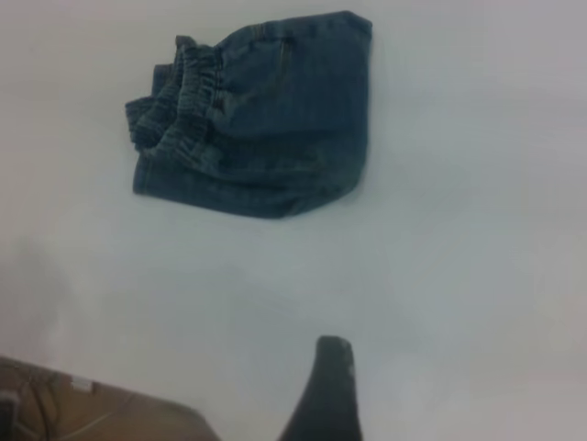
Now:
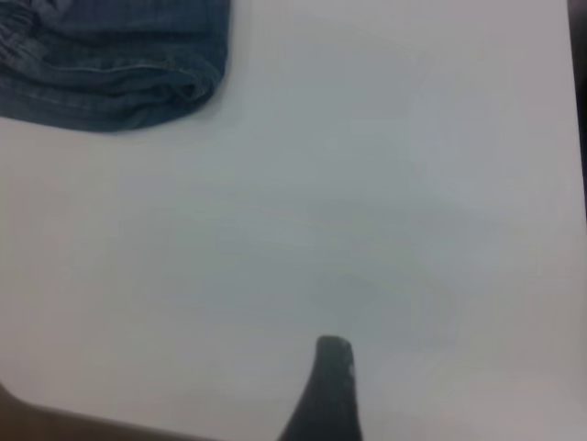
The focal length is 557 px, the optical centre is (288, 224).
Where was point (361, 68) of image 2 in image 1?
[491, 145]
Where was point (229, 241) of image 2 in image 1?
[375, 316]
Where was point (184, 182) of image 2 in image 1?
[336, 262]
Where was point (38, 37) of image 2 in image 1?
[213, 141]
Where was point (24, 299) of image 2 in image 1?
[221, 362]
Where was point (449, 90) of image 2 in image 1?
[579, 165]
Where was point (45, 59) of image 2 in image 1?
[221, 162]
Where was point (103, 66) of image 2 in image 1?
[266, 168]
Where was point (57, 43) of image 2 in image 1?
[229, 146]
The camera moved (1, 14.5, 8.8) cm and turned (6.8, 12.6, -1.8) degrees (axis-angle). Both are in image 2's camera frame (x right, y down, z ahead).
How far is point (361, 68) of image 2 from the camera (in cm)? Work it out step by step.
Same point in image 1: (491, 145)
Lens distortion: small
Corrected for the turn = (491, 145) rotated by (-6.8, -12.6, 1.8) degrees = (361, 218)
Shift in y = 218 - 68 = 150 px
Pixels from centre = 218 - 224 = -6 px
Depth = (focal length * move down - pixels from centre * move ahead) / shift = (557 * 14.5 - (-6) * 8.8) / 150 = (8076.5 - (-52.8)) / 150 = 8129.3 / 150 = 54.2 cm
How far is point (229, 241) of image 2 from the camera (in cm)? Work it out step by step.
Same point in image 1: (375, 316)
Lens distortion: small
Corrected for the turn = (375, 316) rotated by (-6.8, -12.6, 1.8) degrees = (248, 385)
Shift in y = 385 - 241 = 144 px
Pixels from centre = 385 - 224 = 161 px
Depth = (focal length * move down - pixels from centre * move ahead) / shift = (557 * 14.5 - 161 * 8.8) / 144 = (8076.5 - 1416.8) / 144 = 6659.7 / 144 = 46.2 cm
